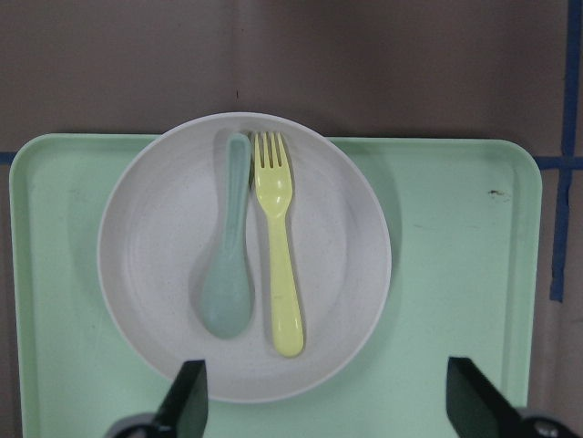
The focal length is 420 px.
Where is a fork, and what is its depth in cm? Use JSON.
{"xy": [274, 189], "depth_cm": 29.6}
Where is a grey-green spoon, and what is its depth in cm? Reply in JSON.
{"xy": [225, 300], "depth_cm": 30.8}
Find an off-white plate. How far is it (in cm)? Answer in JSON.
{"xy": [165, 210], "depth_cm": 30.3}
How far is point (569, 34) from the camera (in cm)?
30.4
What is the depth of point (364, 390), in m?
0.325
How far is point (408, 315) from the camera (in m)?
0.320
